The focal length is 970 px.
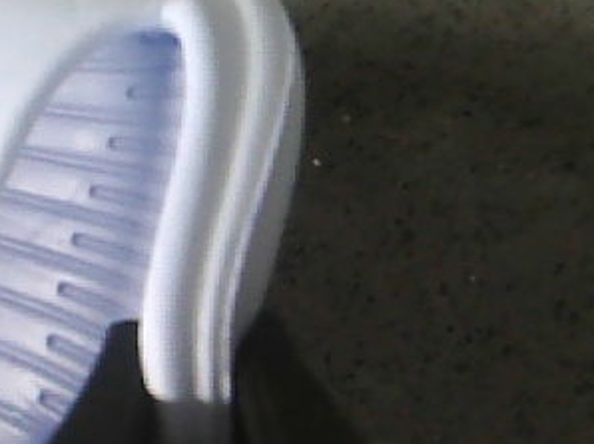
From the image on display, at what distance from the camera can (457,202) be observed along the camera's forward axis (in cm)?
21.2

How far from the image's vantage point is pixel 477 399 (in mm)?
198

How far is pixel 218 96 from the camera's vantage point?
0.351 feet

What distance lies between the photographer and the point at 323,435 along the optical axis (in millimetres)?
90

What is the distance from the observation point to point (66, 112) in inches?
5.37

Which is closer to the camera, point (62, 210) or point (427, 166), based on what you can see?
point (62, 210)

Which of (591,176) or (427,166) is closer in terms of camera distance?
(591,176)

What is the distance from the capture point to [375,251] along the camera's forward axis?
8.82 inches

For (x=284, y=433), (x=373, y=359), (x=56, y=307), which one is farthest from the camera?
(x=373, y=359)

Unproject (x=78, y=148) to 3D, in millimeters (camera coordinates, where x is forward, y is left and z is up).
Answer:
(137, 31, 10)

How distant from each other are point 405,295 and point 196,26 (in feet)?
0.374

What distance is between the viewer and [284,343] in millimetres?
107

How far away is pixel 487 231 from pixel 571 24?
0.045 meters

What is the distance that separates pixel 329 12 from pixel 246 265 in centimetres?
16.3

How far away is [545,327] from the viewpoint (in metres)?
0.192

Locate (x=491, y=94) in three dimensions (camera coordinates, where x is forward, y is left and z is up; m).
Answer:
(0.213, -0.041, 0.027)

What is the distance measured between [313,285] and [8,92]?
12.1 centimetres

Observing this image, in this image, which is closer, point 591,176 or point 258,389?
point 258,389

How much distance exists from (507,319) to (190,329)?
0.368ft

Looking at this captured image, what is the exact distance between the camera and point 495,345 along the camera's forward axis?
19.9 centimetres

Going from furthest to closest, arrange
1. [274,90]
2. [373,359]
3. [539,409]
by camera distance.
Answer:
[373,359] > [539,409] > [274,90]

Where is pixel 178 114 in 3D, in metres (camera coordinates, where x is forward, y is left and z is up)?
(0.117, 0.014, 0.013)

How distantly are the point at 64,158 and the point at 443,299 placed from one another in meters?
0.099
